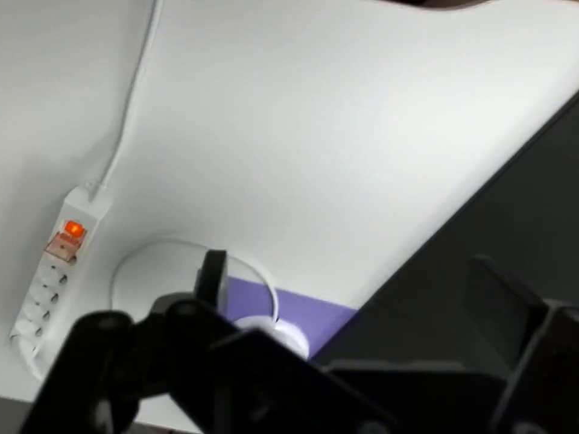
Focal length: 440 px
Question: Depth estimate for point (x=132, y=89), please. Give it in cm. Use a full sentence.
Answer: From the lens, point (x=132, y=89) is about 47 centimeters away.

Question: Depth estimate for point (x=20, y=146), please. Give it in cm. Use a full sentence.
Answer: From the lens, point (x=20, y=146) is about 51 centimeters away.

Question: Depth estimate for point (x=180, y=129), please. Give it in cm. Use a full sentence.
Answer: From the lens, point (x=180, y=129) is about 49 centimeters away.

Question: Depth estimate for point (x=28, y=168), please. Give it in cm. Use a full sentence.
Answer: From the lens, point (x=28, y=168) is about 53 centimeters away.

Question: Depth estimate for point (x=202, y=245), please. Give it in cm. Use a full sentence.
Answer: From the lens, point (x=202, y=245) is about 58 centimeters away.

